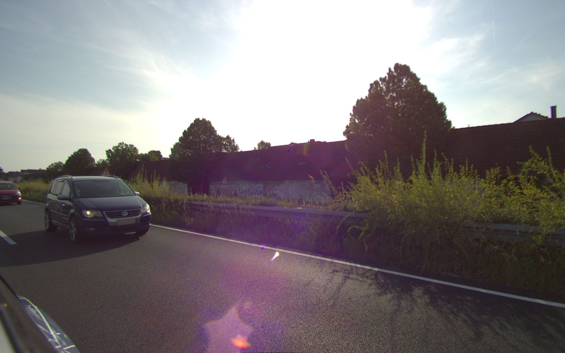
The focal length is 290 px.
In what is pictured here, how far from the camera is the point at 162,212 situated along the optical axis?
1175 cm

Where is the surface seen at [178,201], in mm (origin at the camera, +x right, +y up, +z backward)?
(-3924, -1013, -11595)

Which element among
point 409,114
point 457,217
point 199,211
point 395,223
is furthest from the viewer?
point 409,114

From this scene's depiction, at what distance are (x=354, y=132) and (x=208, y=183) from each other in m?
29.9

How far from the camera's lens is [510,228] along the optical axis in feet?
15.9

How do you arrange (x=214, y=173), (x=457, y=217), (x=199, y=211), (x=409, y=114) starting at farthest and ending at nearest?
(x=214, y=173) → (x=409, y=114) → (x=199, y=211) → (x=457, y=217)

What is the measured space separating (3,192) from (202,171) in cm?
2309

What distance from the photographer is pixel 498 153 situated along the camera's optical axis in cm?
2107

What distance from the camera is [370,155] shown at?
23429 mm

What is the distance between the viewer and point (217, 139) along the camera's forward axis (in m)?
44.7

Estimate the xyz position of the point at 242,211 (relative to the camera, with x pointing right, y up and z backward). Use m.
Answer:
(-1.12, -1.10, -9.17)

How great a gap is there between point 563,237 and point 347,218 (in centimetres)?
359

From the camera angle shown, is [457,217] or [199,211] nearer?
[457,217]

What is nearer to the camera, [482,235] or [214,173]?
[482,235]

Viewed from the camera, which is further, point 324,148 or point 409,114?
point 324,148

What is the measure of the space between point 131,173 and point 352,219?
65990 mm

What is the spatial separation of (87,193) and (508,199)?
1160cm

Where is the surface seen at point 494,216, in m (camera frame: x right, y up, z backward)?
(3.71, -0.69, -5.03)

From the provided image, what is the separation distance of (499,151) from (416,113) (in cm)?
669

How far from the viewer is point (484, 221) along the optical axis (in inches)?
200

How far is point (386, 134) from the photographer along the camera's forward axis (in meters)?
21.8

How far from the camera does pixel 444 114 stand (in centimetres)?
2225

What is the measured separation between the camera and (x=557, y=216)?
457 centimetres
